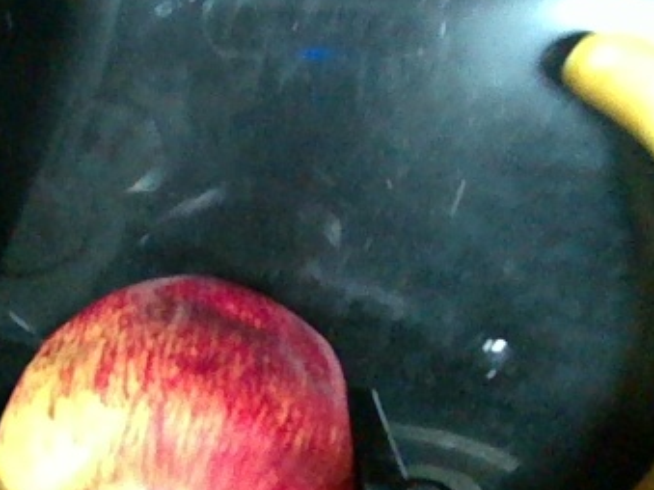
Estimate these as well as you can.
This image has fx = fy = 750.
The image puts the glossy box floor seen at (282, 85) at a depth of 17.2 centimeters.
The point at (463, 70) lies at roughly 17.1 centimeters from the camera.
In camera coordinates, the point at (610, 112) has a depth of 17.2 centimeters.
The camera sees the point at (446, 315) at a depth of 18.7 centimeters.
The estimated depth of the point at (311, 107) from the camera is 17.3 centimeters.
